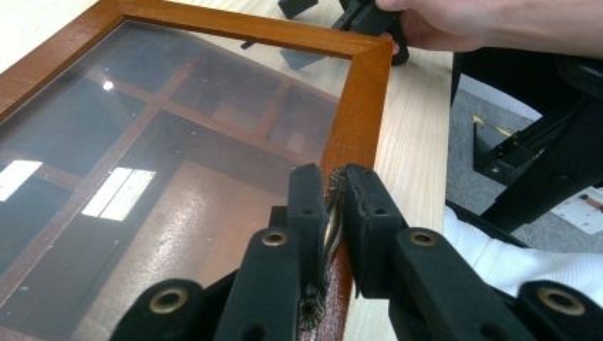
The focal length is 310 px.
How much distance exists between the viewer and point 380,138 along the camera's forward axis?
12.02 inches

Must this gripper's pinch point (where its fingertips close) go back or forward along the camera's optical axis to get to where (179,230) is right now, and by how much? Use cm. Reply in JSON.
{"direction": "forward", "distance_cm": 2.3}

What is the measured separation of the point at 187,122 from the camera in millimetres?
180

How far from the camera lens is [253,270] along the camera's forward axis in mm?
62

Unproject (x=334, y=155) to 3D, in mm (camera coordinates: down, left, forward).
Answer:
(-7, -16, 150)

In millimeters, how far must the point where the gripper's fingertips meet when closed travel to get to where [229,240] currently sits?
52

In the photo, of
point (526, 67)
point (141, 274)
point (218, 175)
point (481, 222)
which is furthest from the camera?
point (526, 67)

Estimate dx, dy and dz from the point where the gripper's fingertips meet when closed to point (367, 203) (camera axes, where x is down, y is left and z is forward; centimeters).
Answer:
(0.1, -0.8, -3.2)

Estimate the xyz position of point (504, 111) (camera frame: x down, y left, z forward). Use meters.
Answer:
(-0.342, -1.168, 1.769)

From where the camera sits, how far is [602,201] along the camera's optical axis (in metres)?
1.278

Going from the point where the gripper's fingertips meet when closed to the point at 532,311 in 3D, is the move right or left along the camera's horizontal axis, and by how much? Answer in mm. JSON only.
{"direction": "right", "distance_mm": 32}

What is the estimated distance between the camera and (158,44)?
0.215 meters

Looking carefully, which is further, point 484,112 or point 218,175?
point 484,112

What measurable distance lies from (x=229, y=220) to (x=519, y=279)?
341 millimetres

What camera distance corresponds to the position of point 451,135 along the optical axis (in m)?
1.522

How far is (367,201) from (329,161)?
64 millimetres

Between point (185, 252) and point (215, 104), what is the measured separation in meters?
0.096

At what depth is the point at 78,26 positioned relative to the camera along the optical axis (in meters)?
0.212

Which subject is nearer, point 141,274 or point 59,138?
point 141,274

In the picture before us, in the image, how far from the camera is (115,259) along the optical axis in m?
0.121

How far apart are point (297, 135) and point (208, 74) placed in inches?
3.04

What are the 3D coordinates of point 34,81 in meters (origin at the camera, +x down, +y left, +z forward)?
(-0.052, 0.157, 0.180)

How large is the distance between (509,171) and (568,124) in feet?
4.263

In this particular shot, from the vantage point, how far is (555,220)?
1.385 meters

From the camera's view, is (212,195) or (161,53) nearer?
(212,195)

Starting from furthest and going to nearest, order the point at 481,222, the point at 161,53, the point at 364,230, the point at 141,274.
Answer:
1. the point at 481,222
2. the point at 161,53
3. the point at 141,274
4. the point at 364,230

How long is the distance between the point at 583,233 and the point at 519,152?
462mm
